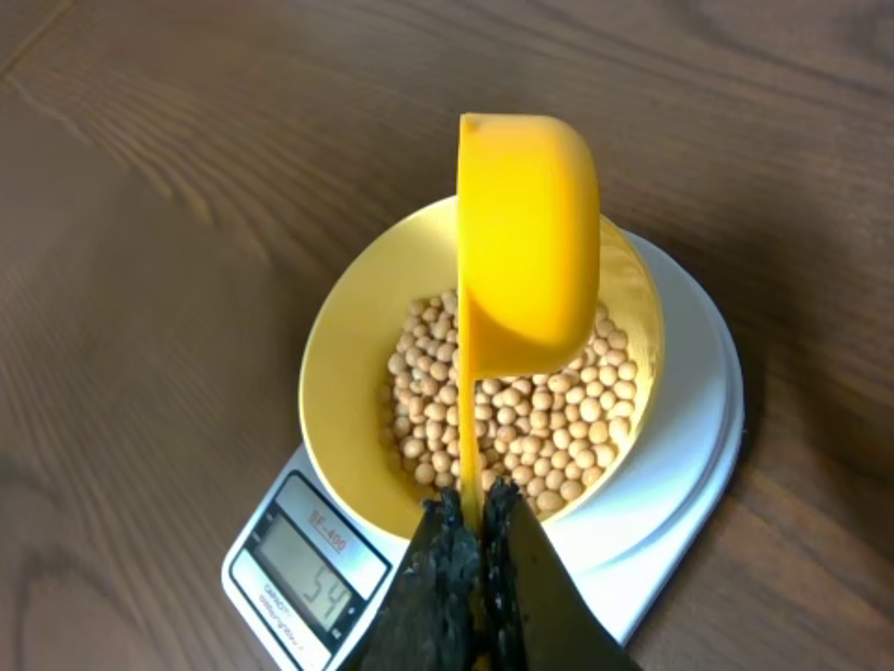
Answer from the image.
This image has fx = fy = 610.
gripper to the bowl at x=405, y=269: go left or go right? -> left
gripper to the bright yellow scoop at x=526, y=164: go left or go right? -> right
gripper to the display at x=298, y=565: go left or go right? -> left
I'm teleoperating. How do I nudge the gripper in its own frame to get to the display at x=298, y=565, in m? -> 0.067 left, then 0.121 down, then 0.115 forward
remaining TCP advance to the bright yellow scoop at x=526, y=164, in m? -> 0.047
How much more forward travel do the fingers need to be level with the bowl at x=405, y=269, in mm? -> 143
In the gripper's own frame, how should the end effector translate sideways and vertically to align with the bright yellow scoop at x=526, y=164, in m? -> 0.013 right, then 0.052 up
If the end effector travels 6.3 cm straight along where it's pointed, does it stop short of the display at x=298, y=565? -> yes
